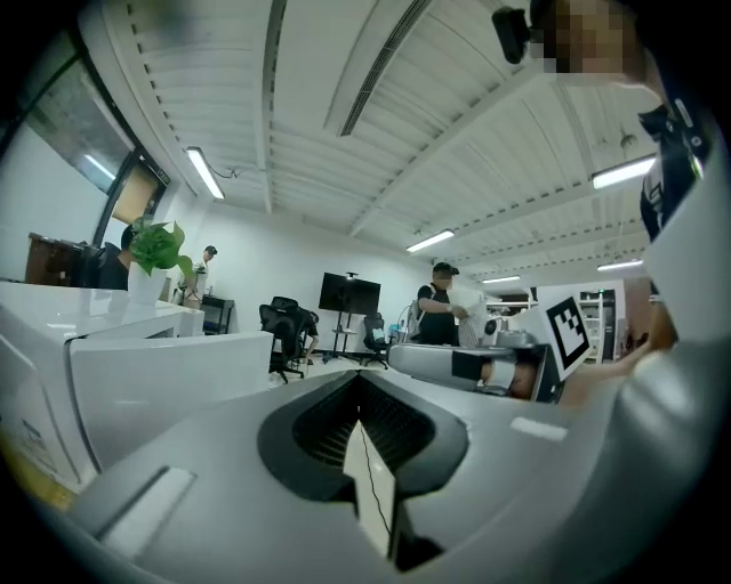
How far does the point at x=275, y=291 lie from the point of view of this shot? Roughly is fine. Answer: 3.1 m
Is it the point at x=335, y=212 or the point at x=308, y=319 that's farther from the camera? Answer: The point at x=335, y=212
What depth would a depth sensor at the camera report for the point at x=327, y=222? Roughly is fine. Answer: 3.5 m
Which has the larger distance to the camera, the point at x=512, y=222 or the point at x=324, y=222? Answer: The point at x=324, y=222
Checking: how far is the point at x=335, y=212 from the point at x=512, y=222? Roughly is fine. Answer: 3.3 m
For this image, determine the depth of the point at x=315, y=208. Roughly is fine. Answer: 3.1 m
